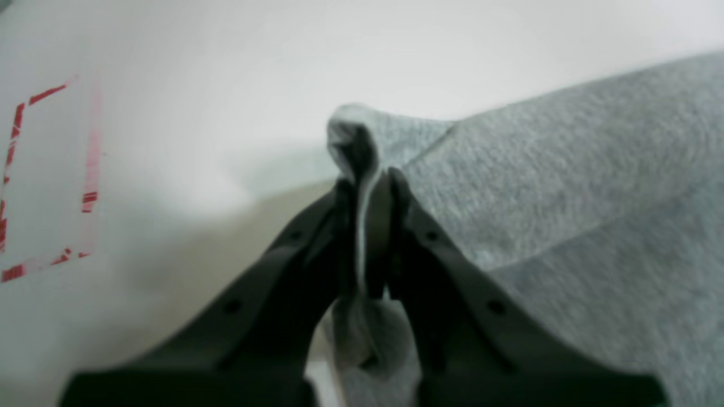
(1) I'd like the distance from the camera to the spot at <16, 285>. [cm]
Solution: 17.1 centimeters, roughly.
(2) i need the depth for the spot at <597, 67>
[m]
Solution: Depth: 0.183 meters.
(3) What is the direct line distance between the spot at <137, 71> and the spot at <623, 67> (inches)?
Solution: approx 13.3 inches
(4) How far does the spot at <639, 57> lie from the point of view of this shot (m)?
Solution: Depth: 0.181 meters.
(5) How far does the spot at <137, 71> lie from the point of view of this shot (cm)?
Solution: Somewhere near 23.7 centimeters.
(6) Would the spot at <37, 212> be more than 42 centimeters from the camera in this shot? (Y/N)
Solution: N
